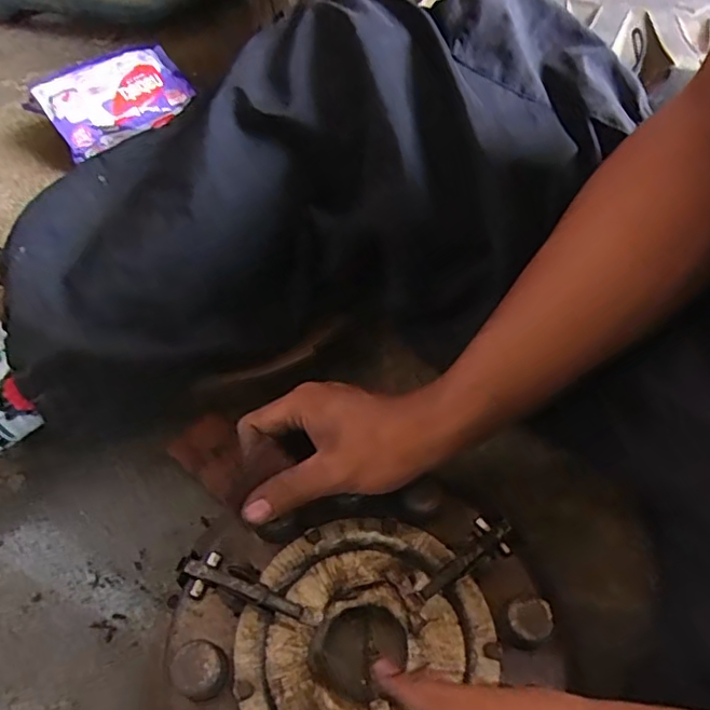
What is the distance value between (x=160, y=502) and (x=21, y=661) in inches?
4.94

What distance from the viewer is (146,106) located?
0.658 m

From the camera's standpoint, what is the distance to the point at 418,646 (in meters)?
0.376

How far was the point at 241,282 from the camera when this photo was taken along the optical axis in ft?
1.465

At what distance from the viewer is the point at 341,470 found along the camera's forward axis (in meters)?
0.359

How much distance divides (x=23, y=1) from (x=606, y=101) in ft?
2.362

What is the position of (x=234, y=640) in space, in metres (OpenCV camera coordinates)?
(-0.071, 0.168, 0.361)

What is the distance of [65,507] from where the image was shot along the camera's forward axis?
0.442 metres

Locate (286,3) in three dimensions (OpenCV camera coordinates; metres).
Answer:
(-0.066, -0.339, 0.591)

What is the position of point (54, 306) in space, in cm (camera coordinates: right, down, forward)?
(-19.7, -3.1, 40.2)

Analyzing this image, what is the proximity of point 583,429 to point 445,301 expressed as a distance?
0.522 ft

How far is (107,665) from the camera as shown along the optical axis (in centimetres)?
38.8

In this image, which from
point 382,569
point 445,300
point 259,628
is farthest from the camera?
point 445,300

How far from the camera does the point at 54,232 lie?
0.419m

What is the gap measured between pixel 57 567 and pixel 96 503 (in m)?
0.048

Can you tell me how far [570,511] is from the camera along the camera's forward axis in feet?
1.488

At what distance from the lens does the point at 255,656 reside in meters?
0.354

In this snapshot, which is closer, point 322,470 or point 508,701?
point 508,701

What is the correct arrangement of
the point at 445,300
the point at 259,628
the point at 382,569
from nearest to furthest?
the point at 259,628
the point at 382,569
the point at 445,300

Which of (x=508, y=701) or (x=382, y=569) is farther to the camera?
(x=382, y=569)

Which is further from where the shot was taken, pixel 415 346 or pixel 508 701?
pixel 415 346

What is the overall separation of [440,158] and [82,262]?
252 millimetres

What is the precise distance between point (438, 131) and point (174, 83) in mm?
412
